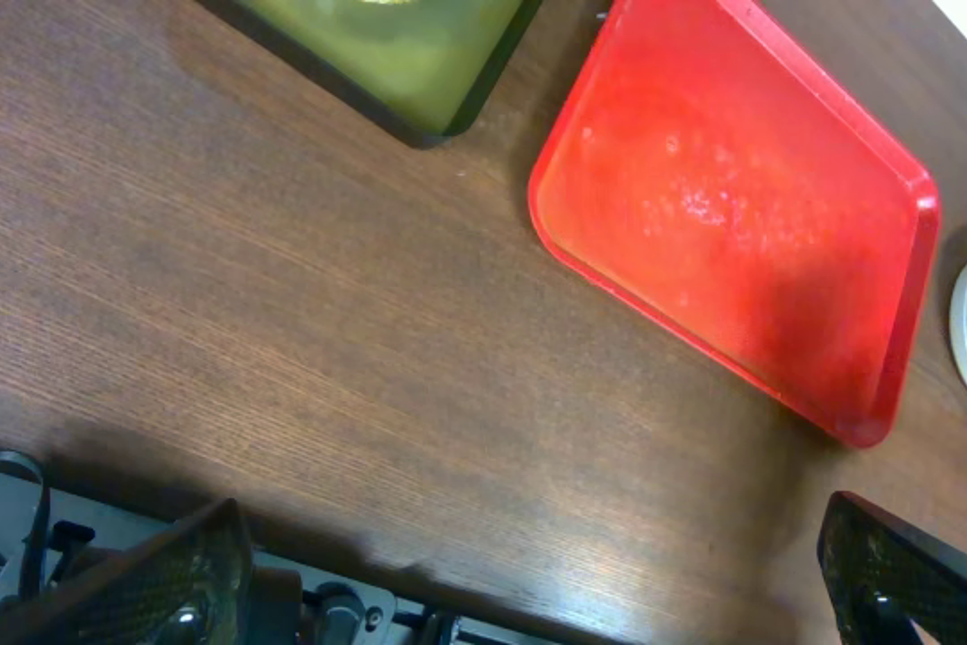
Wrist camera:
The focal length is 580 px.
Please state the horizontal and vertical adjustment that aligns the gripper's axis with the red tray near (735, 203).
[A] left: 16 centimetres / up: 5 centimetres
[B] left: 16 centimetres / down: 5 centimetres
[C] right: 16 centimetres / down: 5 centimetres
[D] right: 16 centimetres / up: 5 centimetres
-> [C] right: 16 centimetres / down: 5 centimetres
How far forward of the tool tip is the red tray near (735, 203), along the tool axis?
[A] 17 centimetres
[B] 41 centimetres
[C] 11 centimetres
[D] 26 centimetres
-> [B] 41 centimetres
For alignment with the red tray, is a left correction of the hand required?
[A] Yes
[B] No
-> [B] No
